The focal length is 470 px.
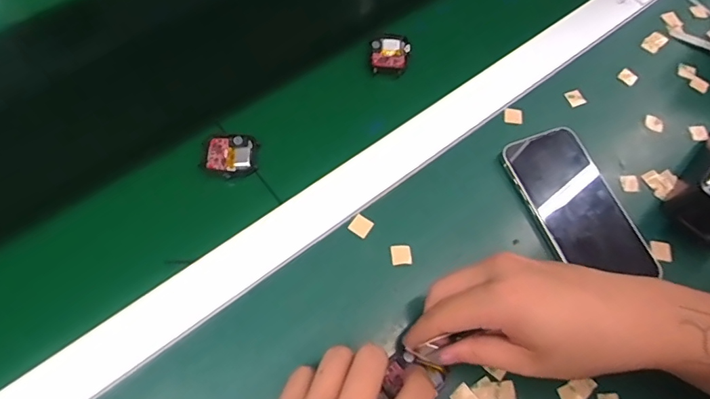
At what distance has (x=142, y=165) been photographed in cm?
100.1

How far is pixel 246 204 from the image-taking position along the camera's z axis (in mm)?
1057

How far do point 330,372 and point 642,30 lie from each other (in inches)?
18.45

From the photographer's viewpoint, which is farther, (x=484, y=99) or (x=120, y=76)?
(x=120, y=76)

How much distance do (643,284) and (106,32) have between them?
984mm

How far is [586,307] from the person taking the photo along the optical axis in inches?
10.72

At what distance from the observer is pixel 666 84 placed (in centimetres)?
47.7

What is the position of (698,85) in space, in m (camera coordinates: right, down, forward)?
(0.334, -0.112, 0.466)

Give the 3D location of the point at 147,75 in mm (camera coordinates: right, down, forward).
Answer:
(-438, -261, 993)

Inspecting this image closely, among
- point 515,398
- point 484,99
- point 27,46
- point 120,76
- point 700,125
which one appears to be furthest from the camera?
point 120,76

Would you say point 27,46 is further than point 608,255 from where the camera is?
Yes

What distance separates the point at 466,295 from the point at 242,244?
719 mm

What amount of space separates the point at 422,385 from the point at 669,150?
1.069 ft

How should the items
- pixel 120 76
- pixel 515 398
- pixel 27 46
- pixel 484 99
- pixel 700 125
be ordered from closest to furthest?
1. pixel 515 398
2. pixel 700 125
3. pixel 484 99
4. pixel 27 46
5. pixel 120 76

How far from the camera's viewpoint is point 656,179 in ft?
1.379

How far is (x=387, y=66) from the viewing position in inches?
17.29

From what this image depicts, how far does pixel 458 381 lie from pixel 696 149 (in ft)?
1.015

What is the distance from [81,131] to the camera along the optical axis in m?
0.902

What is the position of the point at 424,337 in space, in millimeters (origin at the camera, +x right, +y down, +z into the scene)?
(45, 90, 312)

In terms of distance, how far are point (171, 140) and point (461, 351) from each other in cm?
90.9

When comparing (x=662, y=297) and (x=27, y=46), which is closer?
(x=662, y=297)

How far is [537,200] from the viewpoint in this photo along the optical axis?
1.269 ft

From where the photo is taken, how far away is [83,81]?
918 millimetres
